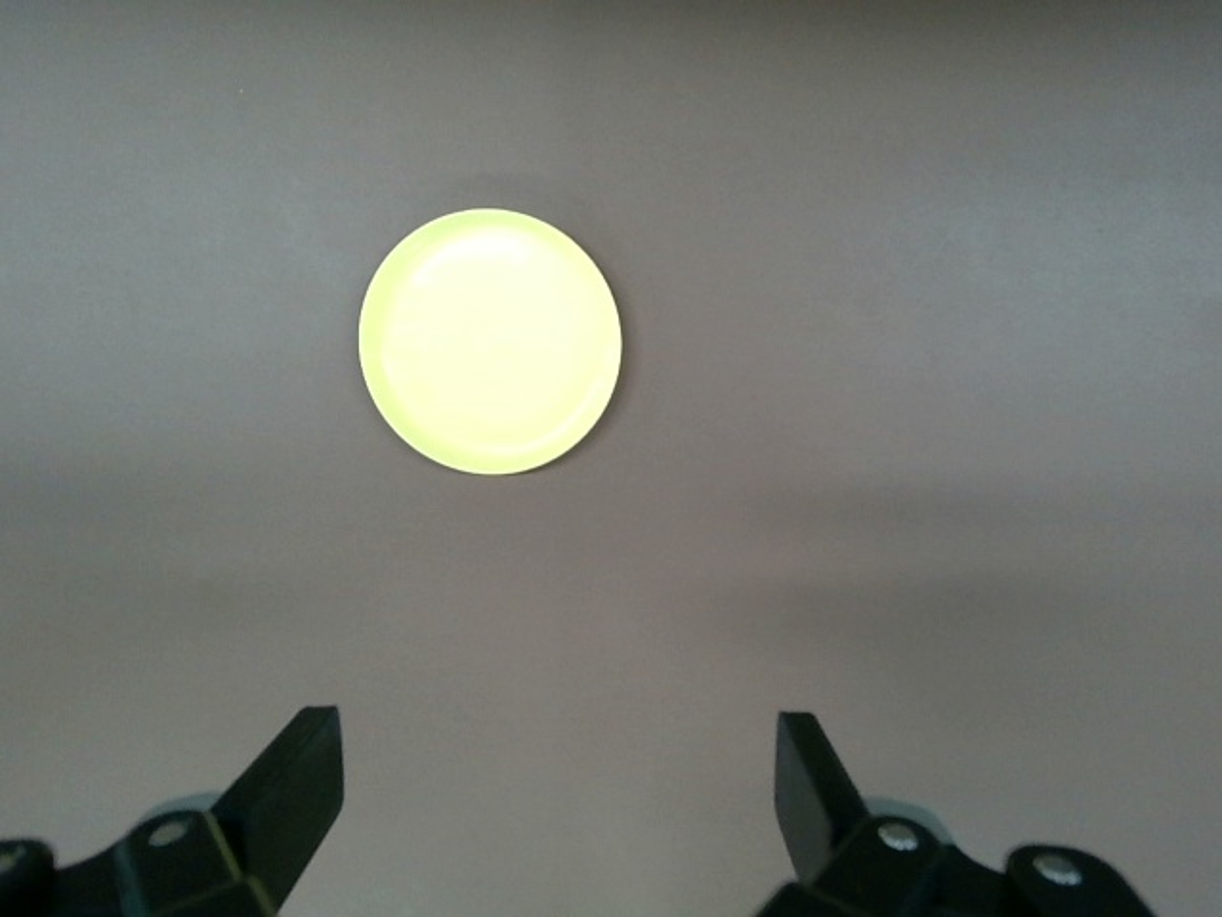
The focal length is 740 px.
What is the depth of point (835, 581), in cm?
56.3
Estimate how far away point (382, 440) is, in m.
0.55
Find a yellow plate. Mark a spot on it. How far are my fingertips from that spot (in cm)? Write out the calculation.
Where the fingertips would meet: pixel (567, 730), depth ≈ 16.4 cm
Yellow plate: pixel (489, 319), depth ≈ 53.0 cm
Forward = object depth - fingertip depth = 53.0 - 16.4 = 36.6 cm
Right of the fingertips ≈ -8.0 cm
Down from the fingertips ≈ -16.1 cm
Total distance = √(forward² + right² + down²) = √(36.6² + (-8.0)² + (-16.1)²) = 40.8 cm
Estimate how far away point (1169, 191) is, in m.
0.52
